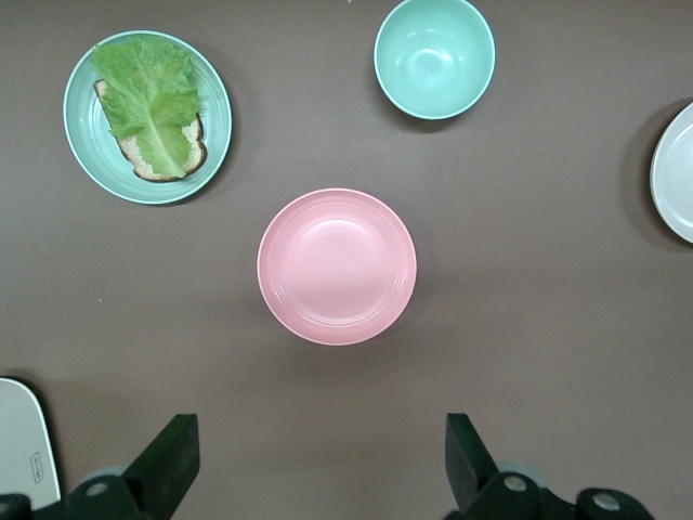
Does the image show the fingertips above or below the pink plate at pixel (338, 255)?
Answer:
below
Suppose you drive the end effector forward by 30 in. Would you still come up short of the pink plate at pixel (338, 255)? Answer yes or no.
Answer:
no
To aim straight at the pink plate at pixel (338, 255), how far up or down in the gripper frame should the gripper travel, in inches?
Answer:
up: 1.6 in
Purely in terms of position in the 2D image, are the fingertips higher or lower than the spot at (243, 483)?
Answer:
higher
